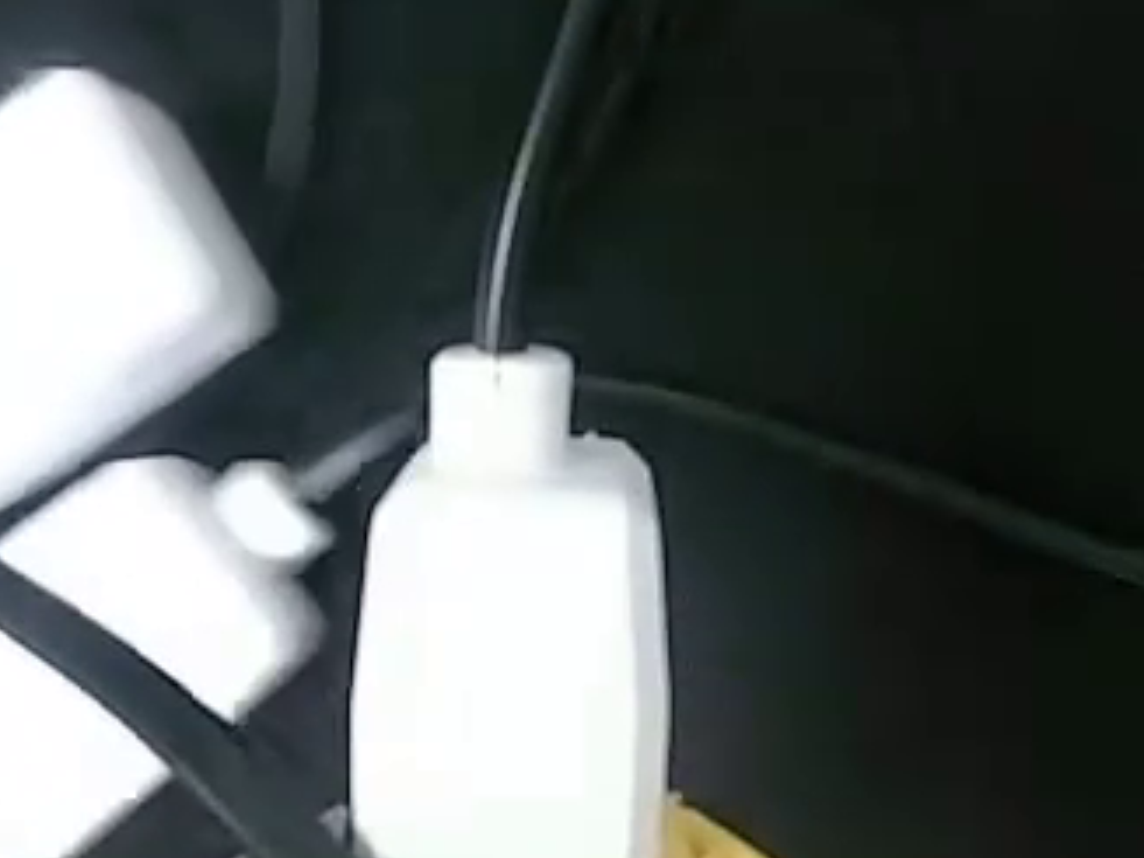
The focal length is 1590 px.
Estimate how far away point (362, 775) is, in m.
0.126
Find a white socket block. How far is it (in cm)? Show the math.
Location: (502, 740)
Edges: (351, 758), (666, 758)
Apparent size = 666 - 351 = 315 px
Actual size ~ 2.5 cm
Depth = focal length * actual size / apparent size = 1590 * 2.5 / 315 = 12.6 cm
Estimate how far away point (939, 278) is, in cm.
17.2
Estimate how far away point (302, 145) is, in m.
0.176
